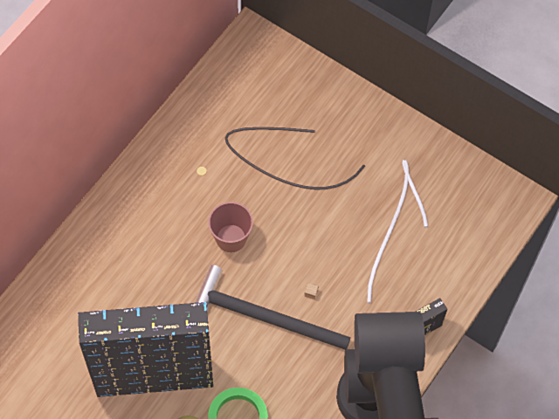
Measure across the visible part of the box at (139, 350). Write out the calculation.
Real size ≈ 20.8 cm
Opposite edges: (83, 355), (209, 344)
Size in the image = √((209 − 83)² + (355 − 344)²) = 126 px
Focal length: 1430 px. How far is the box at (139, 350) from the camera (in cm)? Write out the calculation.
Distance = focal length × real size / size in the image = 1430 × 20.8 / 126 = 236.1 cm
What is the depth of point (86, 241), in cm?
268.0
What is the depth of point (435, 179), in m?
2.745
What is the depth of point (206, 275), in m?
2.631
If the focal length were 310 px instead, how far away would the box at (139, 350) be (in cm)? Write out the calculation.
Distance = focal length × real size / size in the image = 310 × 20.8 / 126 = 51.2 cm
